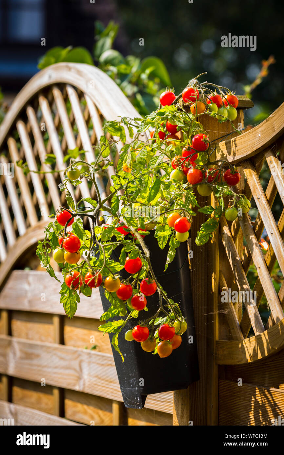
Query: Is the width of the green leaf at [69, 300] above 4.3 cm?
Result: No
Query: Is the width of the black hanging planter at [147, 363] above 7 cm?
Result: Yes
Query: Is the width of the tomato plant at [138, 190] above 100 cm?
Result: No
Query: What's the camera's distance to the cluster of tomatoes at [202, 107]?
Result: Looks like 103.3 cm.
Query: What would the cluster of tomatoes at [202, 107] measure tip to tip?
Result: It's about 12.8 cm long.
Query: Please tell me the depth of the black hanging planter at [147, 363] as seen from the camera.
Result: I'd estimate 107.3 cm.
